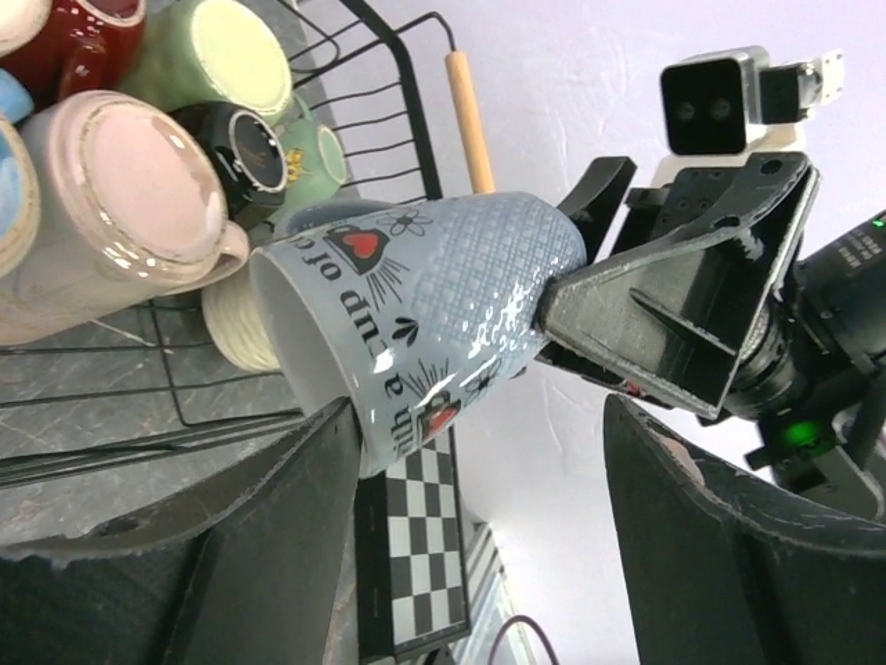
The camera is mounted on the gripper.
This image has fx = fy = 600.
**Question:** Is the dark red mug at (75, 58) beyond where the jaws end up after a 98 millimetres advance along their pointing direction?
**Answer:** yes

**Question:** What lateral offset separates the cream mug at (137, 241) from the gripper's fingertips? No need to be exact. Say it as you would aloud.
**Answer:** left: one hundred thirty-six millimetres

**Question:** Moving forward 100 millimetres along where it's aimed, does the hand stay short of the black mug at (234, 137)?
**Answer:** yes

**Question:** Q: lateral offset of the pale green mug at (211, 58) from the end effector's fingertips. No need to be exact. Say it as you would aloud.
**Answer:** left: one hundred fifty-six millimetres

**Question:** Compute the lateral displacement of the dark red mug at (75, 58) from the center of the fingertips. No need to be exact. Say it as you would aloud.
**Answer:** left: one hundred ninety-six millimetres

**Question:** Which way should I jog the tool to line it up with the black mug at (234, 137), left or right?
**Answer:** left

